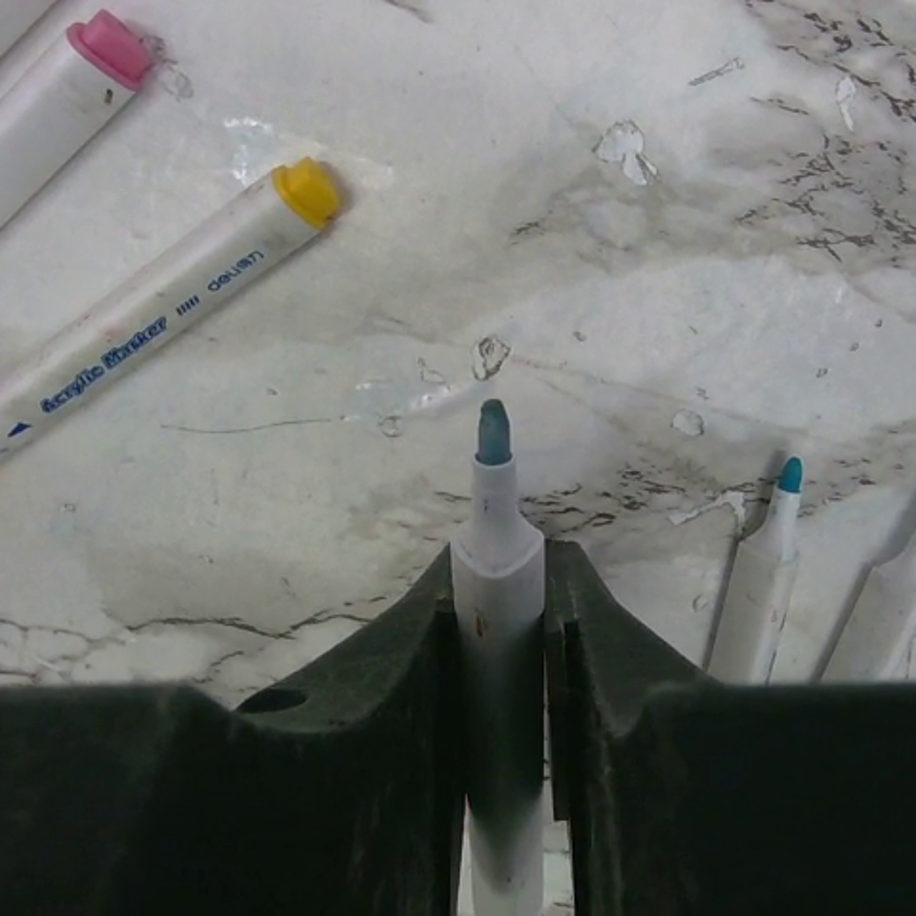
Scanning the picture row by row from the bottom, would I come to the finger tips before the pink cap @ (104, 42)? Yes.
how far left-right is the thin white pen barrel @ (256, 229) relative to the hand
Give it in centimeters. Around 4.4 cm left.
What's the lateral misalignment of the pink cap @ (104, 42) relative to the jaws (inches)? Close to 2.6 in left.
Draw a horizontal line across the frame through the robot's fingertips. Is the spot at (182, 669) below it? Yes.
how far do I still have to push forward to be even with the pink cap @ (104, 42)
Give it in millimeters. Approx. 54 mm.
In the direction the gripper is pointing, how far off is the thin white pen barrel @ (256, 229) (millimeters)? 36 mm from the fingertips.
